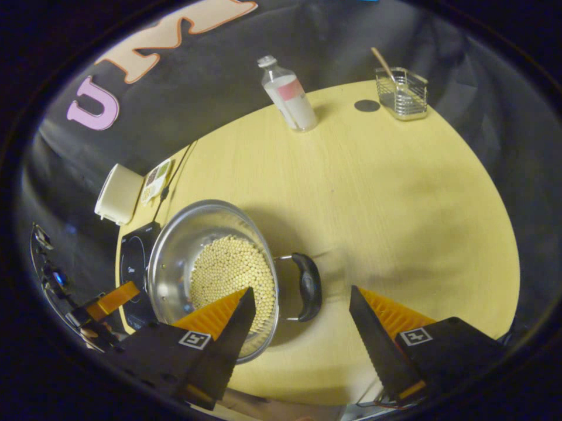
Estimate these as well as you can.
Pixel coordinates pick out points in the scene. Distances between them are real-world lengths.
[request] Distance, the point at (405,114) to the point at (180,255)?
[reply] About 51.4cm, straight-line.
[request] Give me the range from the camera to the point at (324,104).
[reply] Somewhere near 36.7cm.
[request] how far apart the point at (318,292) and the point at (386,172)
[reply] It's about 21.4cm.
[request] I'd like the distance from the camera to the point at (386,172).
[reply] Around 24.3cm.
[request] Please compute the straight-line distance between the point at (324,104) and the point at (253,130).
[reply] 18.8cm or so.
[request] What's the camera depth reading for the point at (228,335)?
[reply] It's roughly 8.1cm from the lens.
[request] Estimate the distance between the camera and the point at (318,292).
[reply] It's roughly 15.7cm from the lens.
